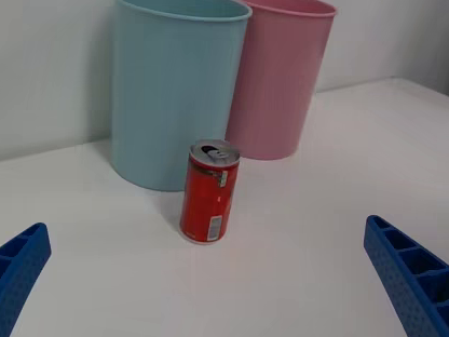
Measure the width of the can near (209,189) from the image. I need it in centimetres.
4.7 cm

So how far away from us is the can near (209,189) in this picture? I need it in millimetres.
406 mm

